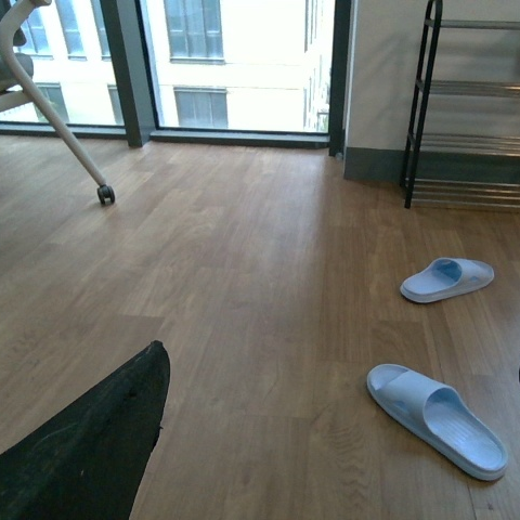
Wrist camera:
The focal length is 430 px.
Someone named the side of the slipper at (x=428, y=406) that the caster wheel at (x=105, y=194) is on and got it wrong. Which side did they name, right or left?
right
If you edit the photo so the slipper and the caster wheel trade places, would the slipper then be on the right or left of the caster wheel?
left
If the camera fired its flash, would the caster wheel catch less of that light than the slipper?
yes
With a gradient filter shading the lower part of the frame, which of the slipper or the caster wheel receives heavier shading?
the slipper
